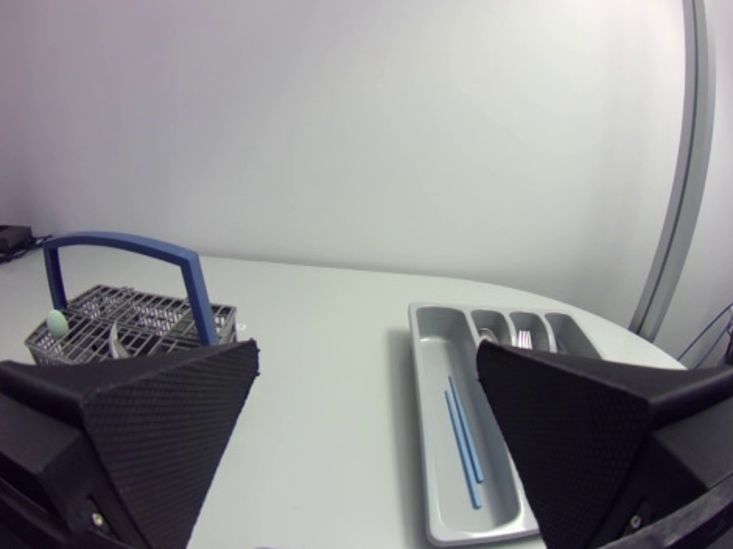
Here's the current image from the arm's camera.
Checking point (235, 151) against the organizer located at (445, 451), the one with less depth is the organizer located at (445, 451).
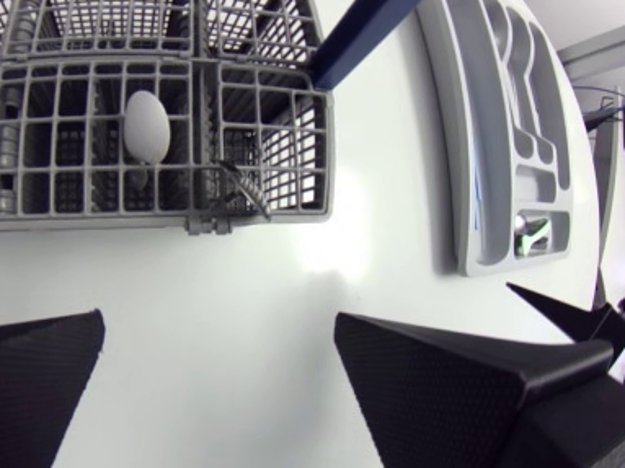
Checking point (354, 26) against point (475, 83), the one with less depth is point (354, 26).
